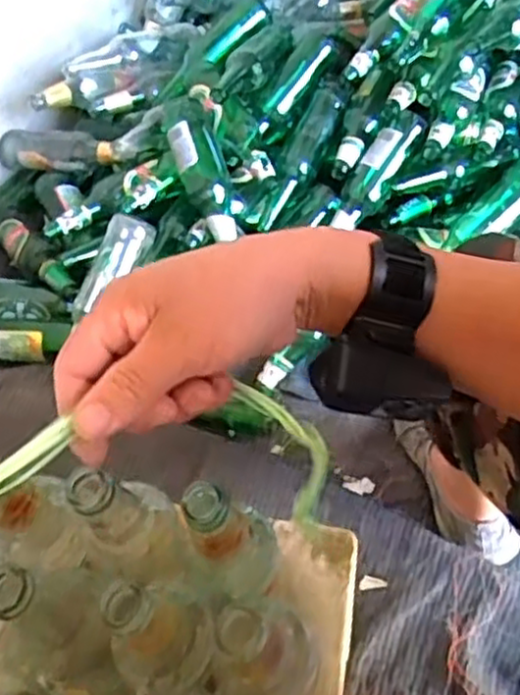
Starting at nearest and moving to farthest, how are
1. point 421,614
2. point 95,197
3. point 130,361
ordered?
point 130,361
point 421,614
point 95,197

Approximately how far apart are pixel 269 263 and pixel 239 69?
774mm

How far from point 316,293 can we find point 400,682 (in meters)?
0.618

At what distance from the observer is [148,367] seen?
0.335m

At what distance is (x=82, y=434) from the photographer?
0.343 m

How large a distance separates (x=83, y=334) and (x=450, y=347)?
0.592ft

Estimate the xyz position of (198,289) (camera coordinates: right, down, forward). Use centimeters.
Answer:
(-2.8, -2.8, 33.5)

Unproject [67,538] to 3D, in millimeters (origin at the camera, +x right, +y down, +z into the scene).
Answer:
(-134, 132, 529)

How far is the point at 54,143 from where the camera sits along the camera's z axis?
117.9cm

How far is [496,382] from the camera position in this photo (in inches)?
14.41

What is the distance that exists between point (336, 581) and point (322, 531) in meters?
0.042

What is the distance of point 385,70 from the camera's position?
42.00 inches

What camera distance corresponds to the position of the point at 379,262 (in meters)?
0.347

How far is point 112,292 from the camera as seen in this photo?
1.118 ft

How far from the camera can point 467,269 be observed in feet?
1.181

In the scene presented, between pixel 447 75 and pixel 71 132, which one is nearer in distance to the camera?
pixel 447 75

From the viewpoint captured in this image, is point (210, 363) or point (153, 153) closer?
point (210, 363)

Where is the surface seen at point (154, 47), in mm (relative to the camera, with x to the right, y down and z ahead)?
(-183, -517, 1201)

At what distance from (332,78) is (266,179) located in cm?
28.6

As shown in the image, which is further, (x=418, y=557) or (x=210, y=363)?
(x=418, y=557)

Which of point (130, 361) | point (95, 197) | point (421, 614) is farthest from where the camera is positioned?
point (95, 197)

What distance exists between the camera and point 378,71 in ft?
3.533

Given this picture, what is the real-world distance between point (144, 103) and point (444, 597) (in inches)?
34.08
